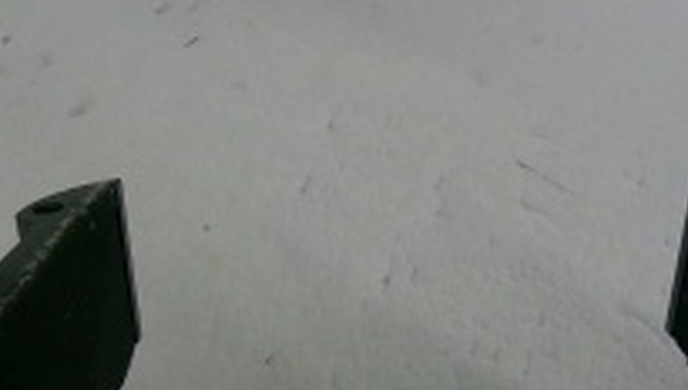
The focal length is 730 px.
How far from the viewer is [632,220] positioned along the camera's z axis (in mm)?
152

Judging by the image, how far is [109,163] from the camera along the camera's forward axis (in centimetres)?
15.5

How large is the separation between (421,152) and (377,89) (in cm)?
2.2

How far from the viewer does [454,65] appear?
0.588ft

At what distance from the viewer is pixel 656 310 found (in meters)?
0.137

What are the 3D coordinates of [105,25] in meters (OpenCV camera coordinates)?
(-0.059, -0.041, 0.183)

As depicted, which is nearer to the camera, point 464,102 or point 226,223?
point 226,223

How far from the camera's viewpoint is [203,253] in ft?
0.464

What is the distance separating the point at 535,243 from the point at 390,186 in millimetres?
32

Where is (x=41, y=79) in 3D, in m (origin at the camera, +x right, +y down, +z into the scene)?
(-0.069, -0.026, 0.171)

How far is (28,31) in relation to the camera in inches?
7.12

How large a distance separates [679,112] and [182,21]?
0.121 m

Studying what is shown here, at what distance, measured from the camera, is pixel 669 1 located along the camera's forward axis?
0.200 metres

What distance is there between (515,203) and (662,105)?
0.050 m

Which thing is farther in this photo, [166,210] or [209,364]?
[166,210]

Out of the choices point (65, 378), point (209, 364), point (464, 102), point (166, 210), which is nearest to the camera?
point (65, 378)

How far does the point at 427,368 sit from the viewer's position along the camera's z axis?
12.8 centimetres

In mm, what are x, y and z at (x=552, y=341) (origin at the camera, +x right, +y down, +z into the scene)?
(38, 27, 132)

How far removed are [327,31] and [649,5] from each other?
3.41 inches

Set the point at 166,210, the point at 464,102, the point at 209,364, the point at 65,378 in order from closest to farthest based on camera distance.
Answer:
the point at 65,378 → the point at 209,364 → the point at 166,210 → the point at 464,102

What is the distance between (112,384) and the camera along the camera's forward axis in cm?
9.6

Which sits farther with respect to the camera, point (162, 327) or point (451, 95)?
point (451, 95)

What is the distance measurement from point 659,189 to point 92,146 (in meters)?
0.122
